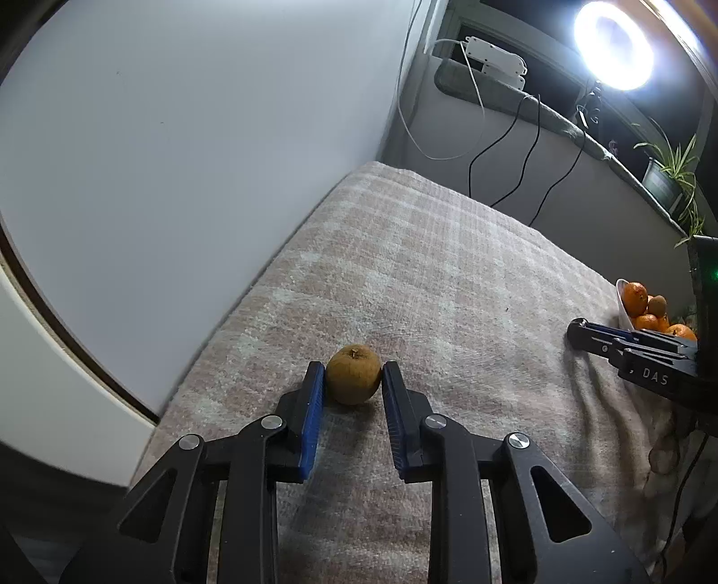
Can you tell if pixel (x=549, y=187) is closer to the camera than pixel (x=146, y=165)? Return a boolean.
False

Measure pixel (x=318, y=151) to pixel (x=418, y=102), straight line. Give it in centimeters.
Approx. 42 cm.

Give me the range from the camera to pixel (x=353, y=108). Give it in centimeters.
Approx. 23 cm.

Please compare pixel (x=318, y=151) and pixel (x=418, y=102) and say which is nearer to the camera.
Pixel (x=318, y=151).

How far back from the lens is pixel (x=427, y=125) in centimeters?
Approx. 49 cm.

the depth at pixel (x=509, y=260) in centimeters?
Approx. 24 cm.

